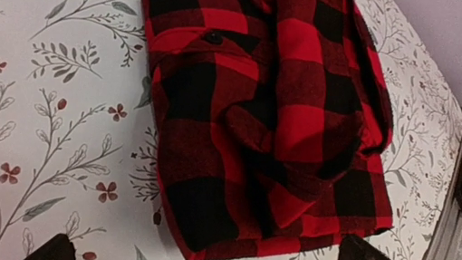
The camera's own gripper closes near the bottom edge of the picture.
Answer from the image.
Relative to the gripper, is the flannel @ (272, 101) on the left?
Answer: no
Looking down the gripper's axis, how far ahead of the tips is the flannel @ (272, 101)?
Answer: The flannel @ (272, 101) is 13.4 cm ahead.
